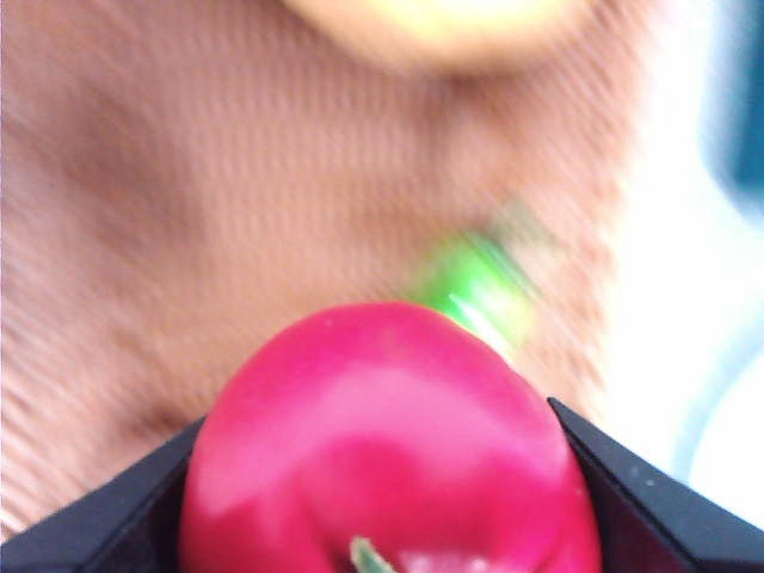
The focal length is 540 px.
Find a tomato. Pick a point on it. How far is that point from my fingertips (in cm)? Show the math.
Where the fingertips would meet: at (395, 417), depth ≈ 12.3 cm
Tomato: at (375, 424), depth ≈ 7.9 cm
Forward = object depth - fingertip depth = 7.9 - 12.3 = -4.4 cm
Right of the fingertips ≈ -0.3 cm
Down from the fingertips ≈ -1.0 cm
Total distance = sqrt(forward^2 + right^2 + down^2) = sqrt((-4.4)^2 + (-0.3)^2 + (-1.0)^2) = 4.5 cm
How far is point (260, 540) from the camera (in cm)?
7.6
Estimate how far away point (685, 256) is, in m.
0.240
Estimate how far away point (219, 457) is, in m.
0.085
